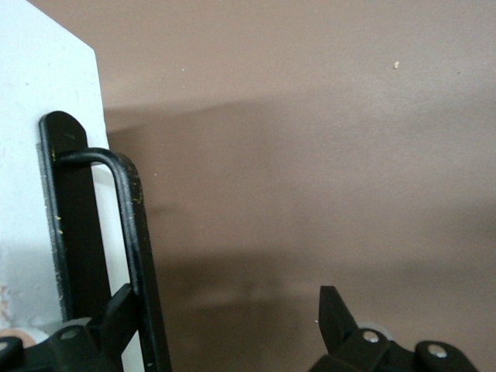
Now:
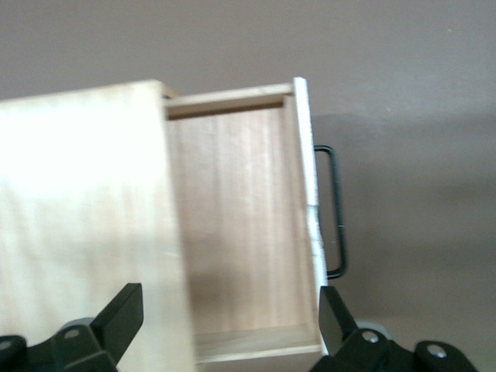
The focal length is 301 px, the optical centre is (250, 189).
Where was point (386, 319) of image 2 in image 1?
out of view
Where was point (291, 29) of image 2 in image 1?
out of view
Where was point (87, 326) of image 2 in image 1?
on the gripper
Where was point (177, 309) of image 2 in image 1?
out of view
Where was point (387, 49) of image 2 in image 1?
out of view
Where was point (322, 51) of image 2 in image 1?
out of view
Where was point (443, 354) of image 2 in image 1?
on the gripper
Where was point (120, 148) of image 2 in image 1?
out of view
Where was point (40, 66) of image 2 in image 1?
out of view
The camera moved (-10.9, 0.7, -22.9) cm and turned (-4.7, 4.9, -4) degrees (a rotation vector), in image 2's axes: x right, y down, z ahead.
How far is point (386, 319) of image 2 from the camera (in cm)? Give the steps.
Match in image 1: out of view, so can't triangulate
Depth by eye ≈ 50.8 cm
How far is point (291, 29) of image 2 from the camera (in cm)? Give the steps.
Match in image 1: out of view, so can't triangulate
Depth by eye ≈ 49.8 cm
